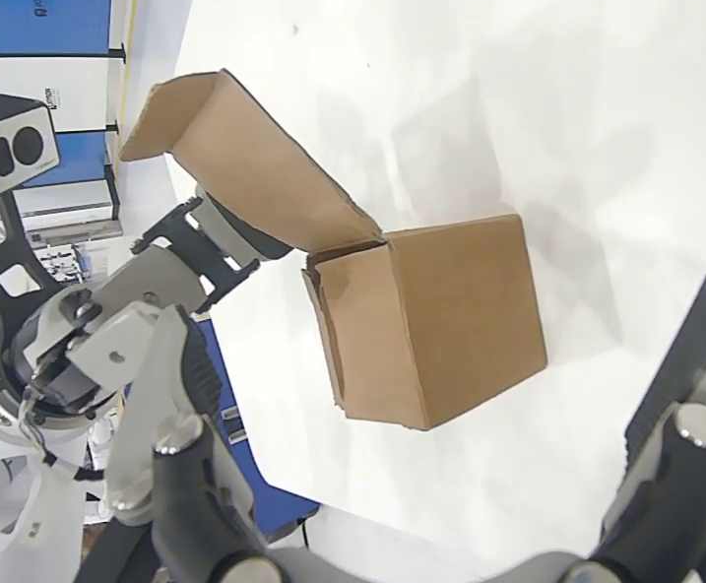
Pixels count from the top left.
Operator: What is the distance between the camera and point 75,196? Use mm. Reply in plain English.
Robot: I'd say 5503 mm.
Operator: Depth estimate for point 620,428, please. Use mm. Reply in plain English.
Robot: Somewhere near 200 mm.
Operator: Checking: how far is point 160,402 from my camera right now? Use mm. Reply in plain English.
Robot: Roughly 97 mm.
Operator: Camera-to-point 199,5 range? Use mm. Reply in plain English.
Robot: It's 545 mm away.
Operator: Need depth of point 572,151 from the camera. Use mm. Reply in plain English.
Robot: Roughly 192 mm from the viewpoint.
Operator: How far does the camera sit from point 164,420? Use mm. Reply in plain English.
Robot: Approximately 93 mm.
Operator: Range to point 17,122? Use mm. Reply in plain English.
Robot: Estimated at 230 mm.
